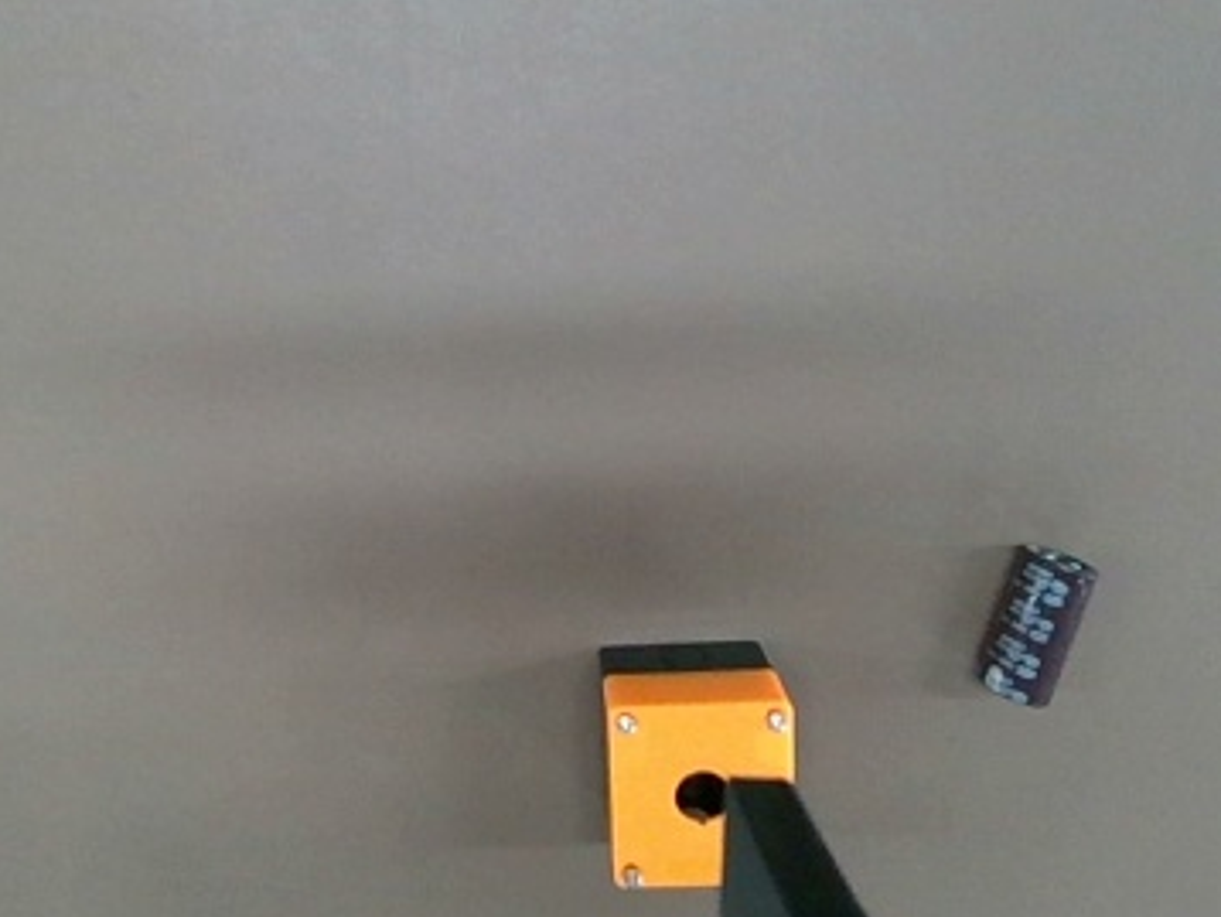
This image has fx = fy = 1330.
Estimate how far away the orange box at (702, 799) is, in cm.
52.9
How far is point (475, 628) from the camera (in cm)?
58.0
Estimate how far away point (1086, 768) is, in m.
0.58
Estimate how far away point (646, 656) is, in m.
0.57
